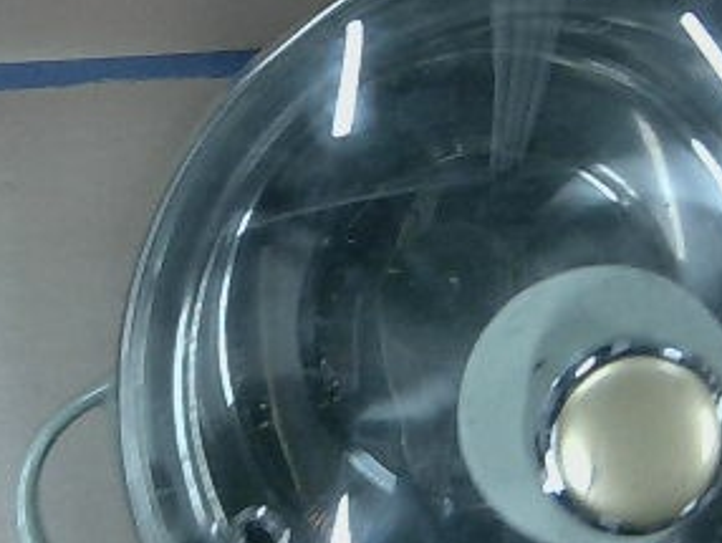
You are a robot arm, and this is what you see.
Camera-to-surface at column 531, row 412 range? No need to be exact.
27 centimeters
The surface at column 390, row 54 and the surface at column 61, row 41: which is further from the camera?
the surface at column 61, row 41
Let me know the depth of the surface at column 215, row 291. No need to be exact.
34 centimeters
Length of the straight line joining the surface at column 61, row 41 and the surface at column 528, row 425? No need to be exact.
25 centimeters
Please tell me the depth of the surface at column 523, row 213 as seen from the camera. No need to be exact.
39 centimeters
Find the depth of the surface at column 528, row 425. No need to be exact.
27 centimeters
